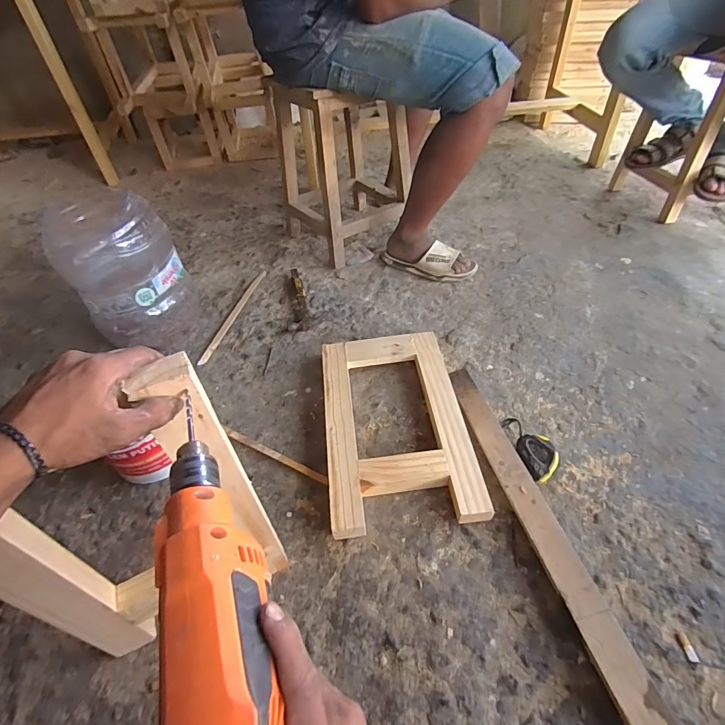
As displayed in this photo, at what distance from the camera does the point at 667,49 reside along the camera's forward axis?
113.3 centimetres

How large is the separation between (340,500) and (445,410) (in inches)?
10.47

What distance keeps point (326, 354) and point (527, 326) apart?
19.61 inches

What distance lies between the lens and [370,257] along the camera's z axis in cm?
126.7

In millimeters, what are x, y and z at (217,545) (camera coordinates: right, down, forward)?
(-87, 110, 246)

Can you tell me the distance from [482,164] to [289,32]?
43.00 inches

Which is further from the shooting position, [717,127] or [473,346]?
[717,127]

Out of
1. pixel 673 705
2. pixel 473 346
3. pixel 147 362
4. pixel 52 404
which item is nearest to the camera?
pixel 52 404

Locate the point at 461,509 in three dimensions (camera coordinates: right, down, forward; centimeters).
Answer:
(16.1, 23.8, 66.3)

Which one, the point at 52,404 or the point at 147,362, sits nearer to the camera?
the point at 52,404

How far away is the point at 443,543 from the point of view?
0.661 m

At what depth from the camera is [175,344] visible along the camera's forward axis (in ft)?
3.389

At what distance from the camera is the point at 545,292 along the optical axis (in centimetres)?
108.9

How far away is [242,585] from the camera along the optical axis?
0.235 meters

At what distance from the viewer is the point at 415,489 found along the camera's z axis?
27.67 inches

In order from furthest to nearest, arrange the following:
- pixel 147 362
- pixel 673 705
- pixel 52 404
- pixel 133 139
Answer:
pixel 133 139, pixel 673 705, pixel 147 362, pixel 52 404

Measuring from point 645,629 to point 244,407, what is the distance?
774mm

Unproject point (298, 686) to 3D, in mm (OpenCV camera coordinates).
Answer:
(-33, 167, 211)

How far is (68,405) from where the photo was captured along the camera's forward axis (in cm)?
30.4

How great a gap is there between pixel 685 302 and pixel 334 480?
3.217 ft

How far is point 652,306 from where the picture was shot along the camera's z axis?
3.338ft

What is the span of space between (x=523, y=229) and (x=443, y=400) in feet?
2.647

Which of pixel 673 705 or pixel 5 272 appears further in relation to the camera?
pixel 5 272
